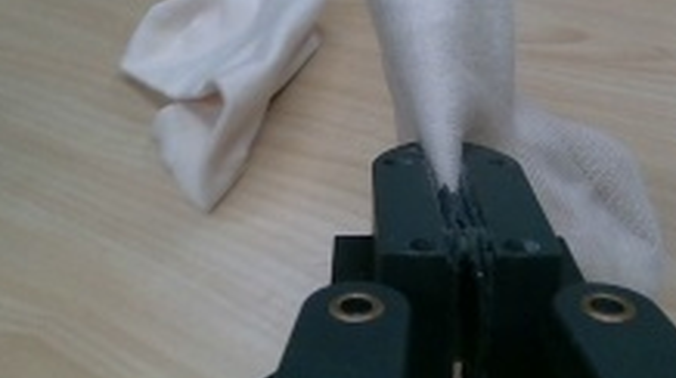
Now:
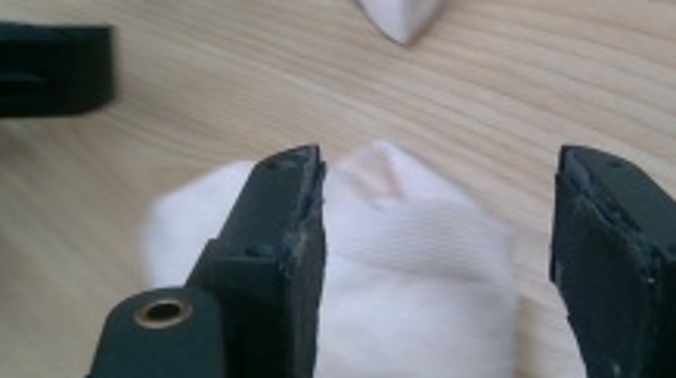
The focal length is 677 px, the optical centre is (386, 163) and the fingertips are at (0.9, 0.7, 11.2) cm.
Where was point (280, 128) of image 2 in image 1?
[95, 293]
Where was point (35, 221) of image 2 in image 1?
out of view
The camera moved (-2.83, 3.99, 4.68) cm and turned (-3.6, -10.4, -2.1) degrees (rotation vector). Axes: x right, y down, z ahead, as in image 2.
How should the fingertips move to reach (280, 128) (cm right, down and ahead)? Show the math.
Match in image 1: (95, 293)
Lens distortion: small
Corrected for the turn = (95, 293) rotated by (3.6, 10.4, 2.1) degrees = (230, 235)
Parallax in y = 235 − 128 = 107 px
Pixels from centre = 235 − 163 = 72 px
Depth = (focal length × move down − pixels from centre × move ahead) / parallax = (677 × 3.99 − 72 × 4.68) / 107 = (2701.23 − 336.96) / 107 = 2364.27 / 107 = 22.1 cm
Right of the camera = (x − centre x) × depth / focal length = (280 − 386) × 22.1 / 677 = -3.5 cm
Down from the camera = (y − centre y) × depth / focal length = (128 − 163) × 22.1 / 677 = -1.1 cm
Offset = (right, down, depth) − fingertips = (-3.5, -1.1, 22.1) − (0.9, 0.7, 11.2) = (-4.4, -1.8, 10.9) cm
Between the fingers? no
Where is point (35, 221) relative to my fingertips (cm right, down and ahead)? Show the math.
Match in image 1: out of view, so can't triangulate
Depth by eye ≈ 22.9 cm
Right of the camera = (x − centre x) × depth / focal length = (35 − 386) × 22.9 / 677 = -11.9 cm
Down from the camera = (y − centre y) × depth / focal length = (221 − 163) × 22.9 / 677 = 2.0 cm
Offset = (right, down, depth) − fingertips = (-11.9, 2.0, 22.9) − (0.9, 0.7, 11.2) = (-12.8, 1.3, 11.7) cm
Between the fingers? no
